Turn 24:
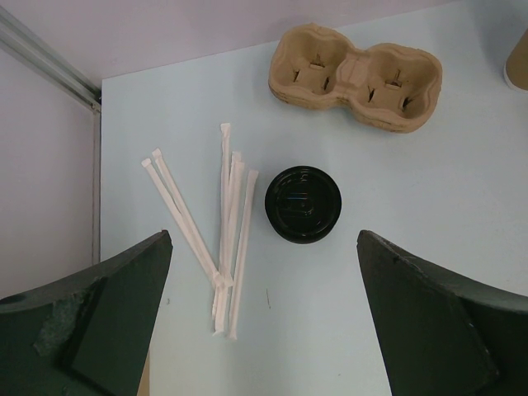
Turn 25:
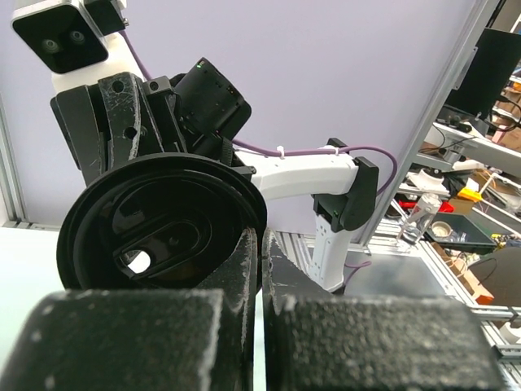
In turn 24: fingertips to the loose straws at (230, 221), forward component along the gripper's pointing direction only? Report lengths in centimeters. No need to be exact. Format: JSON {"result_cm": 18}
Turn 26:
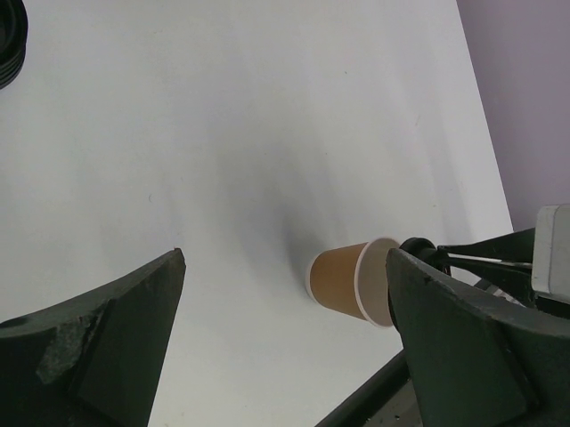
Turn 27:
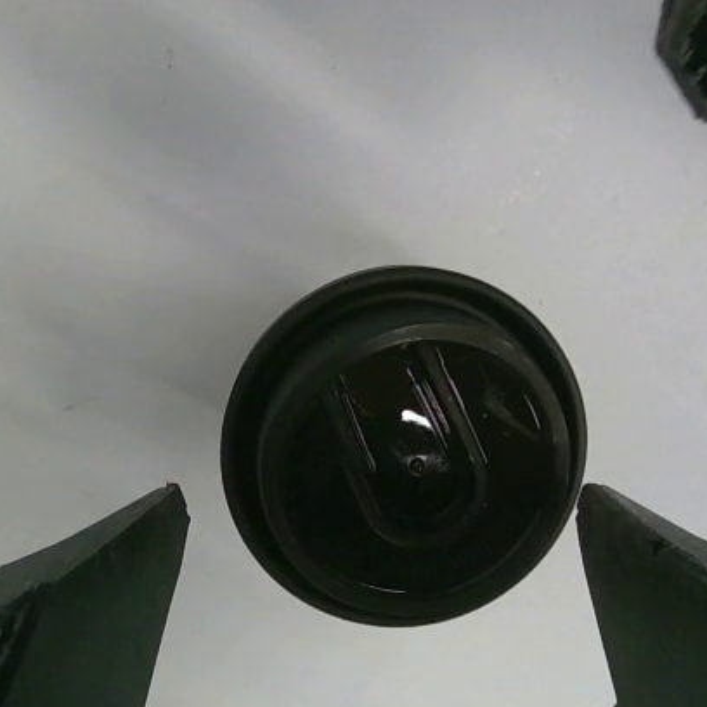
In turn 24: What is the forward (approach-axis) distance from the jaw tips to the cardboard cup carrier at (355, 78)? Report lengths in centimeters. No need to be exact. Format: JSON {"result_cm": 29}
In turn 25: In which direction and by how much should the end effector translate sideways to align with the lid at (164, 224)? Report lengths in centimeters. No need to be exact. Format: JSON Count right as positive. {"right_cm": -4}
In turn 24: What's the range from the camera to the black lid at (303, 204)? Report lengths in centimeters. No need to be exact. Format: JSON {"result_cm": 40}
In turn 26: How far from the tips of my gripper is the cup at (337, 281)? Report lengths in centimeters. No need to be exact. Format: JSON {"result_cm": 20}
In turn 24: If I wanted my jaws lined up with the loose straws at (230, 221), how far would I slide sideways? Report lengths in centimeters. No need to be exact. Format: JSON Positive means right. {"right_cm": -5}
